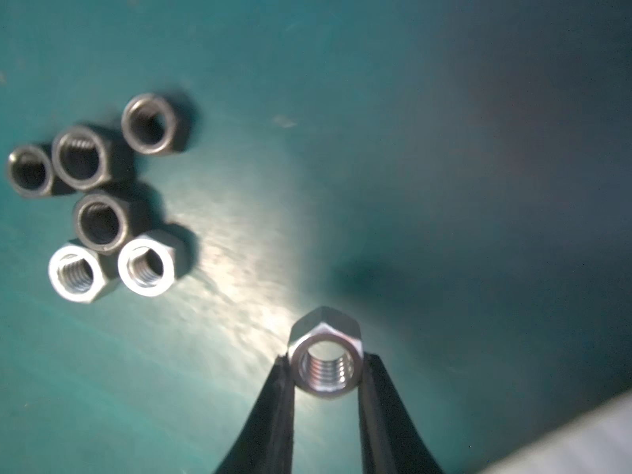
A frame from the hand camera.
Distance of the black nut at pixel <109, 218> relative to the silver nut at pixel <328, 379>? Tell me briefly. Close to 11.1 centimetres.
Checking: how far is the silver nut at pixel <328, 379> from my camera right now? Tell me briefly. Close to 9.1 centimetres.
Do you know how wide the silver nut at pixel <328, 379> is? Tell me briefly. 2.4 centimetres
